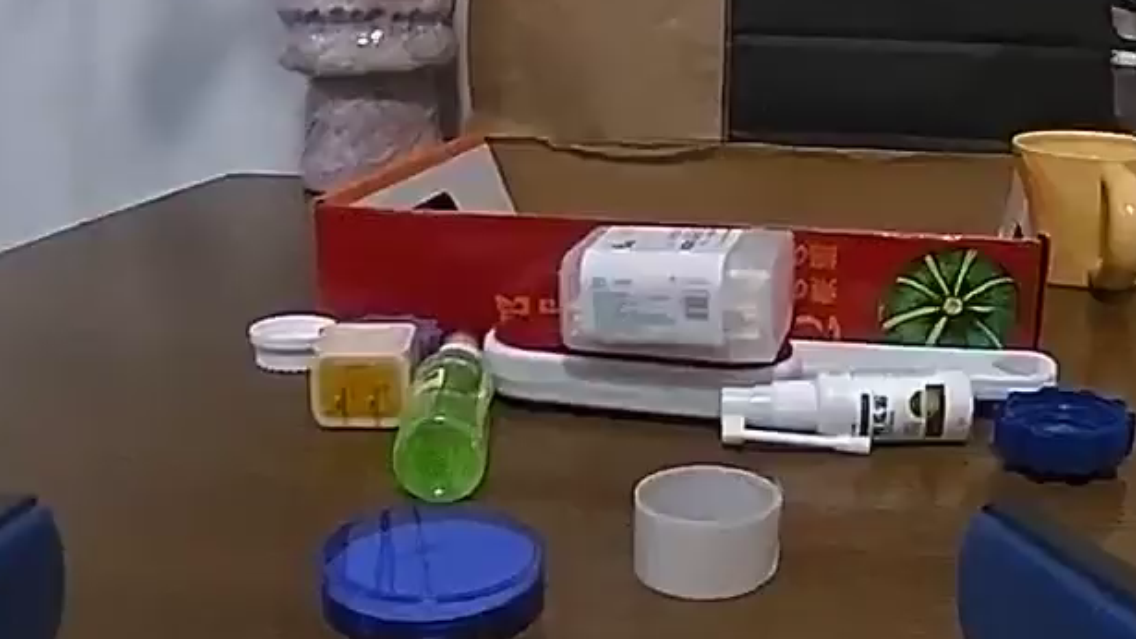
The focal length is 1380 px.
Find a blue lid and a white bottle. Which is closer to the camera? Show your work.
Blue lid: at (403, 580), depth ≈ 37.9 cm
White bottle: at (856, 405), depth ≈ 49.7 cm
Depths: 37.9 < 49.7
Answer: blue lid
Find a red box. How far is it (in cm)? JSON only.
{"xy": [466, 231], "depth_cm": 60.2}
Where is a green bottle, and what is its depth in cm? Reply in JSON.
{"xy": [444, 431], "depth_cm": 46.3}
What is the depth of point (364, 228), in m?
0.615
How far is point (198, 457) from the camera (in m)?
0.507
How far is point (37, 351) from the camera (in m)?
0.637
